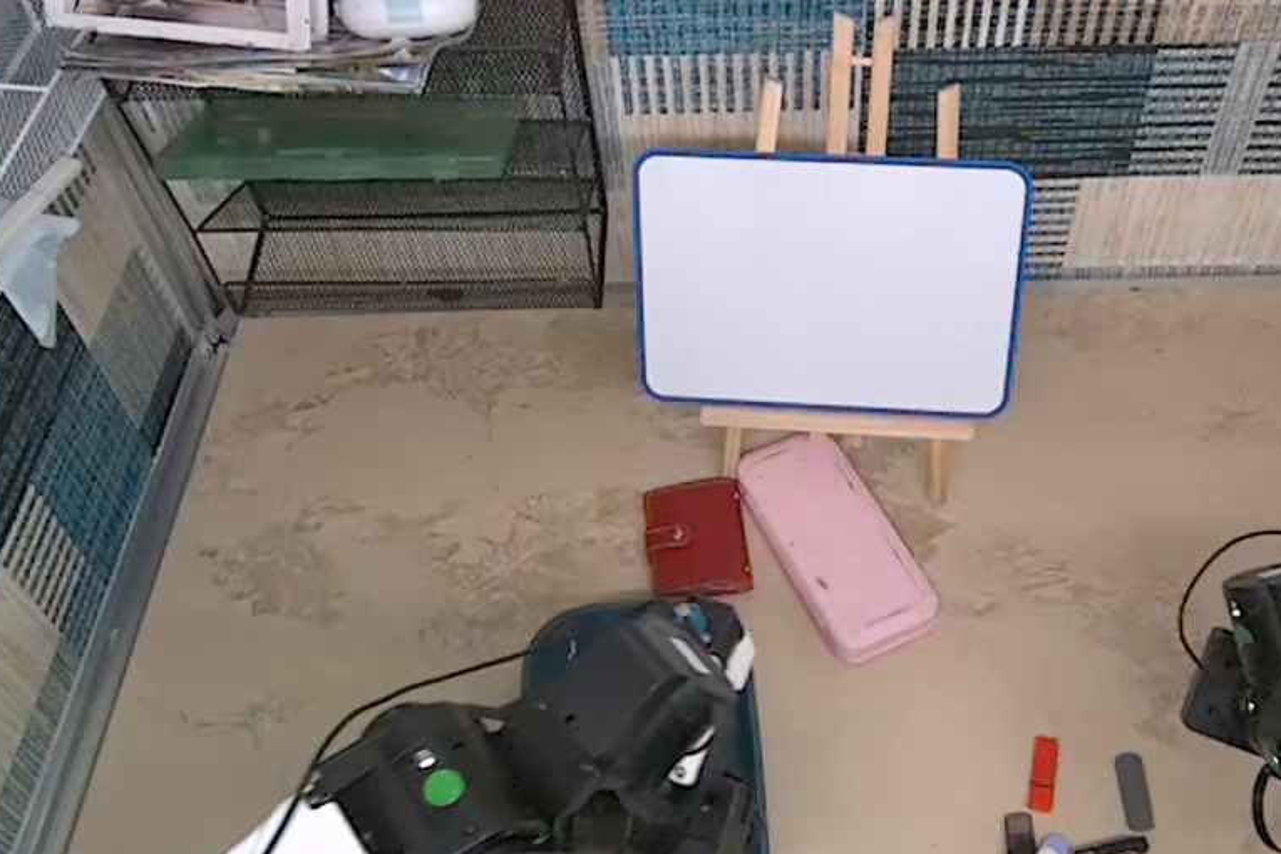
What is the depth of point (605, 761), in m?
0.545
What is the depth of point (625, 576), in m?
1.030
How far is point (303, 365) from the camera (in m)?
1.189
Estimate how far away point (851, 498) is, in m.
1.053
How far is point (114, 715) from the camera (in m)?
0.963
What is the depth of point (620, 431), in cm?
112.8
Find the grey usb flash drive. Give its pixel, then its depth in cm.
(1131, 766), 92.9 cm
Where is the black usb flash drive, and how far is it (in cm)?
(1017, 829), 89.5 cm
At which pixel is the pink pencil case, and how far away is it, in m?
(856, 575), 1.000 m
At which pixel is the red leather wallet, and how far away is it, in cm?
(697, 546), 103.2 cm
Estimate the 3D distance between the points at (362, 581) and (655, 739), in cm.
56.6
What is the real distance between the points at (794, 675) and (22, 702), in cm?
58.8
